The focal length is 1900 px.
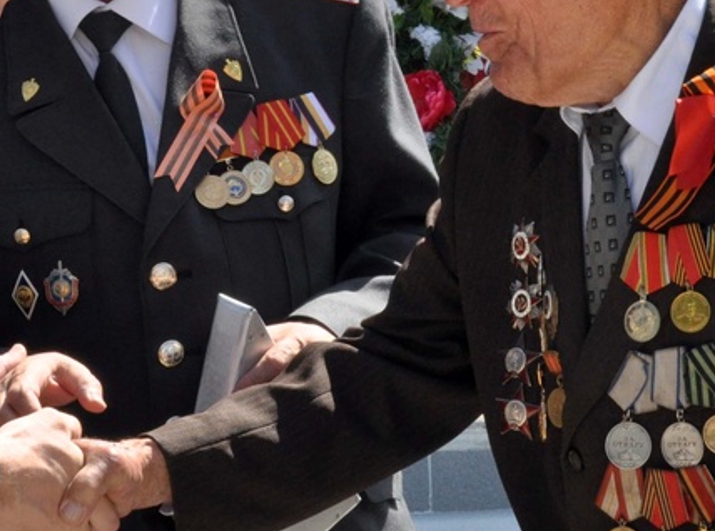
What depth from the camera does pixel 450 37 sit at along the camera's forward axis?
618cm

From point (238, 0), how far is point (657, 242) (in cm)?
85

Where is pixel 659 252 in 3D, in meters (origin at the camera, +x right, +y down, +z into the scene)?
(0.34, -0.01, 2.18)

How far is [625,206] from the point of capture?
226cm

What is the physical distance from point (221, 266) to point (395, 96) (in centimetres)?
39

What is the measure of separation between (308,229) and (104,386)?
0.37 metres

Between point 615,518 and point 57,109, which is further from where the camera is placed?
point 57,109

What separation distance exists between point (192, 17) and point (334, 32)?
0.23 m

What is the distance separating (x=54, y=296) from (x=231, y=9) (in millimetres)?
495

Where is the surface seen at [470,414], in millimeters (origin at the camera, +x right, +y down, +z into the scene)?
(151, 201, 2583)

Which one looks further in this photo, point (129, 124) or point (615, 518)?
point (129, 124)

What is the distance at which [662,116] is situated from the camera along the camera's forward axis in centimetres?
223

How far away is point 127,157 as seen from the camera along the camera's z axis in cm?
260

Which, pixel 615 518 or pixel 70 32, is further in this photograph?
pixel 70 32

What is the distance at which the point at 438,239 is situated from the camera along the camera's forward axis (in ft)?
8.22

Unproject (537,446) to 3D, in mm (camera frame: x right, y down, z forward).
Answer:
(217, 219, 2329)

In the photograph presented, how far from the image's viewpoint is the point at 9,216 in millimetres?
2621

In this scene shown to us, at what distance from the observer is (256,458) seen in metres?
2.49

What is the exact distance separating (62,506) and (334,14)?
873mm

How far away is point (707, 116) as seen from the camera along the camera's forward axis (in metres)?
2.14

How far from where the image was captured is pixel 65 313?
2.63 m
